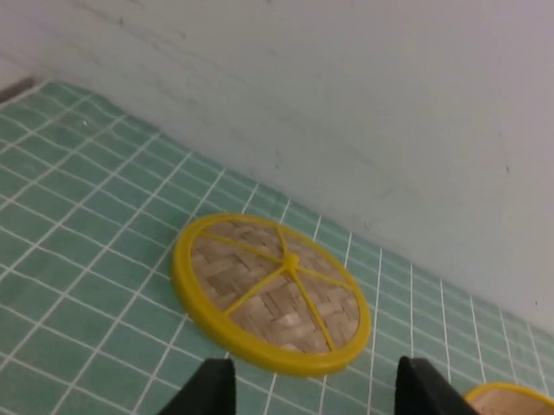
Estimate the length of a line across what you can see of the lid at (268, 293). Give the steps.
Physical size ~ 20.9 cm
Opposite edges: (173, 254), (369, 336)
Apparent size = sqrt((369 - 173)**2 + (336 - 254)**2) = 212 px
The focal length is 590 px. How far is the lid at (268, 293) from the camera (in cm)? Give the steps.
Distance from the camera = focal length * physical size / apparent size = 590 * 20.9 / 212 = 58.2 cm
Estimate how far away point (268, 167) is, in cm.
79.6
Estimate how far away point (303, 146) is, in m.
0.78
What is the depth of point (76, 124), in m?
0.67
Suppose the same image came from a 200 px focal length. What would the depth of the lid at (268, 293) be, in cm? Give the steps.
Distance from the camera = focal length * physical size / apparent size = 200 * 20.9 / 212 = 19.7 cm
